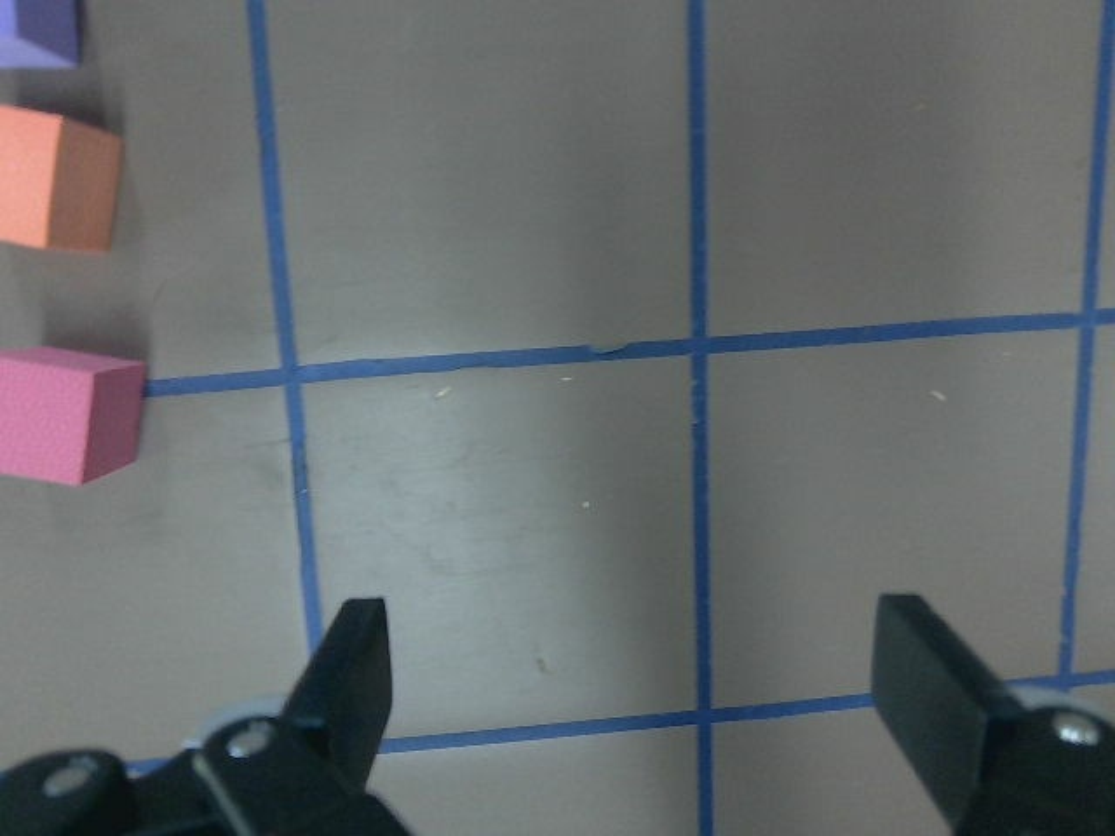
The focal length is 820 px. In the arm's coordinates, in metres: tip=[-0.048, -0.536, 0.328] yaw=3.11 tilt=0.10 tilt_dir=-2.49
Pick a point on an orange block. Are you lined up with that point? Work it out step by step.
Orange block: at (60, 164)
Going straight down, the gripper lands at: (560, 401)
Gap right in the image ~ -0.245 m
Gap up in the image ~ 0.131 m
Image right, in the arm's axes = (cos(yaw), sin(yaw)) = (cos(3.11), sin(3.11)) = (-1.000, 0.032)
Image up, in the arm's axes = (-sin(yaw), cos(yaw)) = (-0.032, -1.000)
Move = gap right * image right + gap up * image up = -0.245 * (-1.000, 0.032) + 0.131 * (-0.032, -1.000) = (0.241, -0.139) m
Target = tip + move = (-0.048, -0.536) + (0.241, -0.139) = (0.193, -0.675) m
Distance to move = sqrt(0.241**2 + (-0.139)**2) = 0.278 m
Lined up (within 0.02 m)? 0.278 >= 0.02, so no
